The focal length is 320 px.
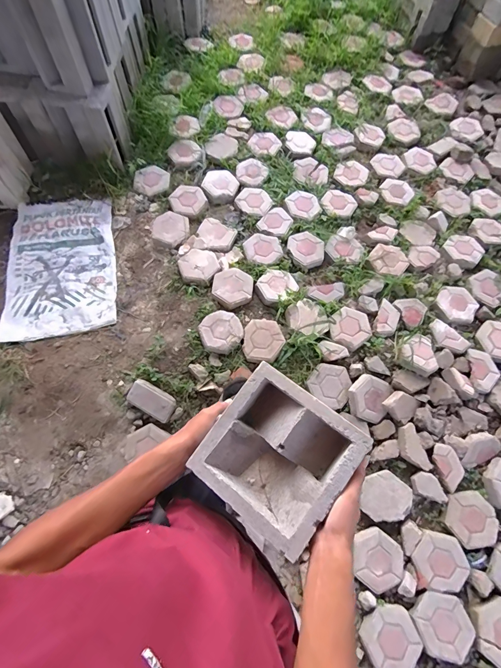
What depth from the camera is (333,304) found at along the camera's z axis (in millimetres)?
1604

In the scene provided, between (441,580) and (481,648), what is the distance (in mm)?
239

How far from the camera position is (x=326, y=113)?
2.125 meters

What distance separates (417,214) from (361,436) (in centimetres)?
181.4

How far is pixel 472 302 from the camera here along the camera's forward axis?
1637mm

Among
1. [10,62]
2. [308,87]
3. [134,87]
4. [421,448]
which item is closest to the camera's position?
[421,448]

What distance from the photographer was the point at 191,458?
1.607 ft

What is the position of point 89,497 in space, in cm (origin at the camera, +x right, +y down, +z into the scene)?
(-20.9, 21.1, 42.0)

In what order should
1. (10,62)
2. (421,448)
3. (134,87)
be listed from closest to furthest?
(421,448) < (10,62) < (134,87)

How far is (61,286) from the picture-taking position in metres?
1.587

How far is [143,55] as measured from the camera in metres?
2.028

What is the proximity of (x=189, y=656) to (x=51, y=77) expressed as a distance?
2.157 m

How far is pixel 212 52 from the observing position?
2.244 metres

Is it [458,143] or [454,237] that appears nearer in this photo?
[454,237]

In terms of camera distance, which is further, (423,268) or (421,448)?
(423,268)

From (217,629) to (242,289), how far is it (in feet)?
4.609

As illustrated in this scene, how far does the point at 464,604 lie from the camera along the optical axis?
125.9 cm

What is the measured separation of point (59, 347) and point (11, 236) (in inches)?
27.21

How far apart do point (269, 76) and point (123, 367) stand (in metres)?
2.174

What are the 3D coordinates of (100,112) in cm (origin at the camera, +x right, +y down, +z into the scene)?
(-73.6, -108.6, 159.0)

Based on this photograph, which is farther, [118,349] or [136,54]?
[136,54]

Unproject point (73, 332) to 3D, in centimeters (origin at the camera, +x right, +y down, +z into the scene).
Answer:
(-82.7, -0.7, 151.5)

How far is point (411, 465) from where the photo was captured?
1.404 metres
